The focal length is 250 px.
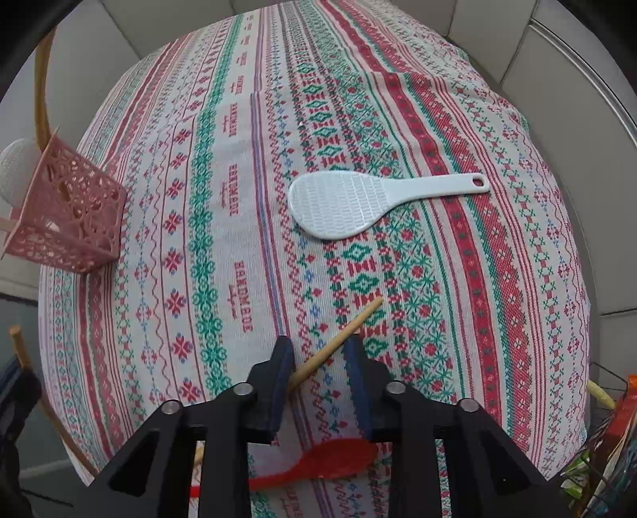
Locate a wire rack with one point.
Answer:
[609,450]

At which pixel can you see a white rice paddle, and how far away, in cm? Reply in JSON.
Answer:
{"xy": [342, 203], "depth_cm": 13.4}

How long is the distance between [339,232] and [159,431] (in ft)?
0.398

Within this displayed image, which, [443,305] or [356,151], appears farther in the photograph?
[356,151]

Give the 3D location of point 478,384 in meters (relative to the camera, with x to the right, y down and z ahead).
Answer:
(0.088, 0.058, 0.107)

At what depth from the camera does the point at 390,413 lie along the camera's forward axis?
2.53 inches

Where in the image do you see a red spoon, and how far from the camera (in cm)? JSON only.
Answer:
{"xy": [330, 462], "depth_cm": 10.6}

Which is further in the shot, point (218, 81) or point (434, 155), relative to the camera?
point (218, 81)

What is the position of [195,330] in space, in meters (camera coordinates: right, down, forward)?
(-0.073, 0.029, 0.129)

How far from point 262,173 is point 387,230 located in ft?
0.286

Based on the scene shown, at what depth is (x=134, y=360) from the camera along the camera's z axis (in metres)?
0.128

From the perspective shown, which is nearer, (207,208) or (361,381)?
(361,381)

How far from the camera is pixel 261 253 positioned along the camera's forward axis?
134 millimetres

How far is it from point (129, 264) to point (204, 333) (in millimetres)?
88

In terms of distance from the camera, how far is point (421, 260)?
126 mm

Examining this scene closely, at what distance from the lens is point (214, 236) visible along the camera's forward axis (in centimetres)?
13.9

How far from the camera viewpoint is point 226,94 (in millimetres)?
174

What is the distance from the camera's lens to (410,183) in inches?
5.27

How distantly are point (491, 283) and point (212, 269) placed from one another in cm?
16.5

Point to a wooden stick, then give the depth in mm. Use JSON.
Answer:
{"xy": [350, 330], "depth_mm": 120}

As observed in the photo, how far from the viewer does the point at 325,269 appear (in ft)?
0.425
